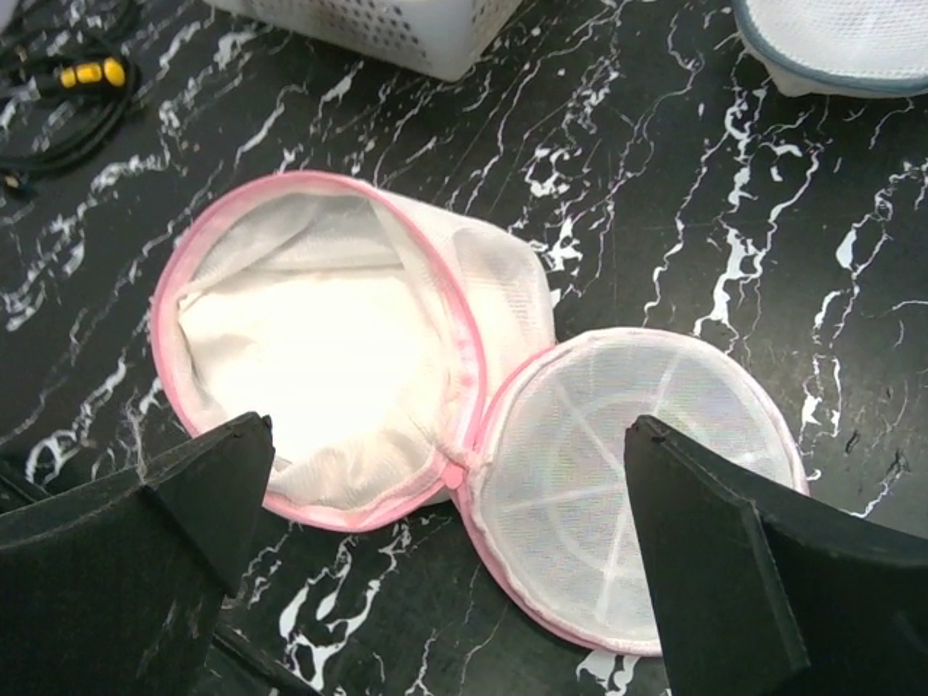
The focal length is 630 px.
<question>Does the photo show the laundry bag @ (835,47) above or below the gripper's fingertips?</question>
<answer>Above</answer>
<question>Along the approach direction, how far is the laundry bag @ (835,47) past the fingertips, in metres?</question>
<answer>0.293</answer>
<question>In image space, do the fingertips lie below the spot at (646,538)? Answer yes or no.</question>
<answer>No</answer>
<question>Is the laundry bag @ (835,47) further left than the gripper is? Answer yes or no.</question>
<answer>No</answer>
